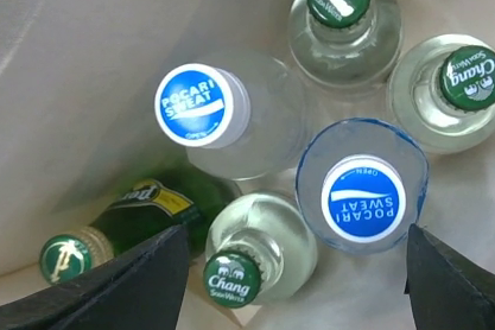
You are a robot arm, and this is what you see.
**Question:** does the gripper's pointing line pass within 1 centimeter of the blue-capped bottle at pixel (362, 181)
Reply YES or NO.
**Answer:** NO.

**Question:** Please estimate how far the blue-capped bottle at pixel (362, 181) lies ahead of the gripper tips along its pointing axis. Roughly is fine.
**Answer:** Roughly 2 centimeters ahead of the tips.

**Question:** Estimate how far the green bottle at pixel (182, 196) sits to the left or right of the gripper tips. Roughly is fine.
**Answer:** Roughly 7 centimeters to the left.

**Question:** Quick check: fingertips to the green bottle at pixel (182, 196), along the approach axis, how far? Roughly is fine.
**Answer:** Close to 9 centimeters.

